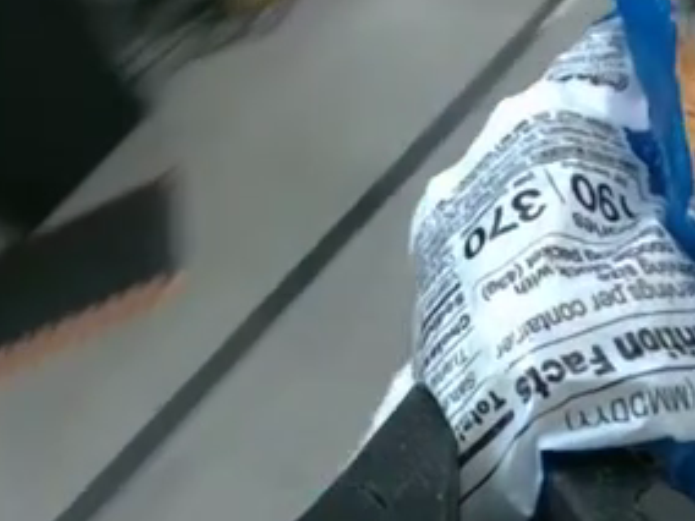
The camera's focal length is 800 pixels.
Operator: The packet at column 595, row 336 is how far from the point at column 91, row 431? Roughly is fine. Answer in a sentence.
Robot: As the crow flies, the point at column 91, row 431 to the packet at column 595, row 336 is 1.77 meters.
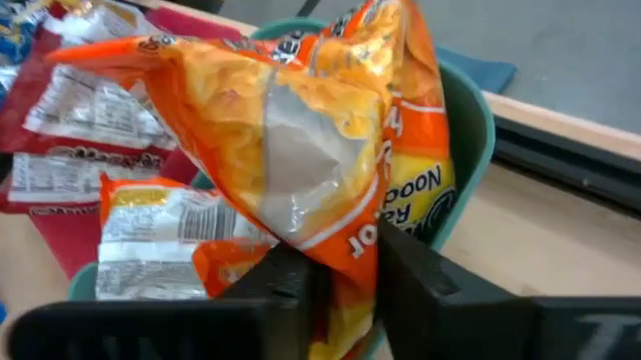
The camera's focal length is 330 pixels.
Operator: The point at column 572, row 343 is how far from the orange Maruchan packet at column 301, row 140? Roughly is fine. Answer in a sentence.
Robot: As the crow flies, the orange Maruchan packet at column 301, row 140 to the point at column 572, row 343 is 0.06 meters.
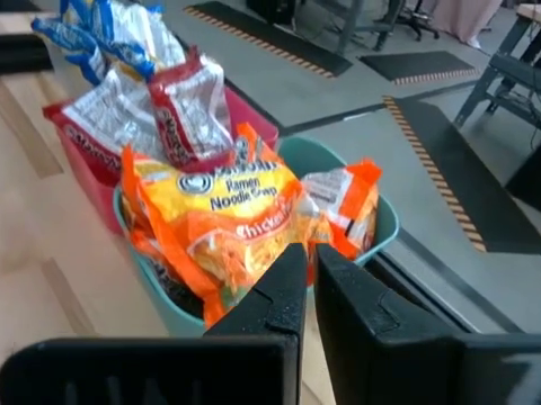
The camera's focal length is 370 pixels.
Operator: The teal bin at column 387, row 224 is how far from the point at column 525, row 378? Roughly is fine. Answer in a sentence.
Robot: As the crow flies, the point at column 525, row 378 to the teal bin at column 387, row 224 is 0.29 meters.
